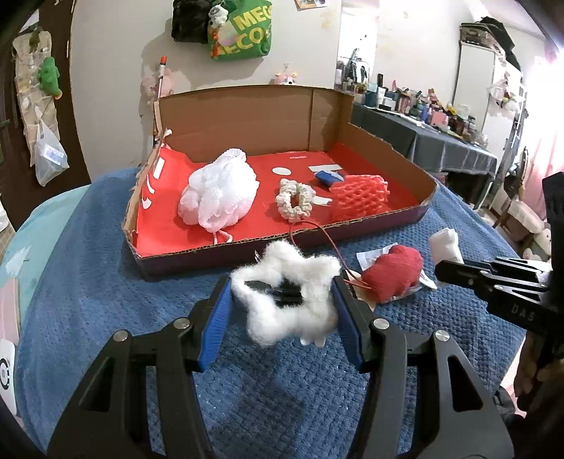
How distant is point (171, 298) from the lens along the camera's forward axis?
16.7 cm

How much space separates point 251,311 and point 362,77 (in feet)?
5.127

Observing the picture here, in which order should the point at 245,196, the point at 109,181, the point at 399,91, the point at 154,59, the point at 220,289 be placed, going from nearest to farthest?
the point at 220,289
the point at 245,196
the point at 109,181
the point at 154,59
the point at 399,91

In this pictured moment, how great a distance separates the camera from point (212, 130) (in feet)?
1.122

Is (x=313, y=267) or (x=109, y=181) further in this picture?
(x=109, y=181)

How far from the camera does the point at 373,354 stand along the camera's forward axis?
0.204ft

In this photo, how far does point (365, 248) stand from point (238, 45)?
3.614 feet

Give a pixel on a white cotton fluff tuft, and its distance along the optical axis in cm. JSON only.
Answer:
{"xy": [287, 300], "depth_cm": 11.0}

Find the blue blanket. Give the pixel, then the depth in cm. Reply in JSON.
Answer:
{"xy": [105, 282], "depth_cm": 16.4}

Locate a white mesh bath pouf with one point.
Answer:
(219,190)

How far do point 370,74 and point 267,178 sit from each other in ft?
4.566

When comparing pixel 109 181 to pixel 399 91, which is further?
pixel 399 91

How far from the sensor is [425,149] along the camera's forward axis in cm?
79.6

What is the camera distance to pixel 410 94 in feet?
3.663

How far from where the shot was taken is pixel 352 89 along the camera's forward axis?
3.812 feet

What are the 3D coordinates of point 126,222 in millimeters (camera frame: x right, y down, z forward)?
(-127, -3, 147)

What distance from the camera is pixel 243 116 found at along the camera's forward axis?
34.5 cm

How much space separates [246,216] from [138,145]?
4.225 feet

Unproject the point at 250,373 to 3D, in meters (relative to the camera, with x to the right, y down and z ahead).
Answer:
(-0.021, 0.105, 0.128)

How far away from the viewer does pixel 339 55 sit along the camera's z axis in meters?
1.017
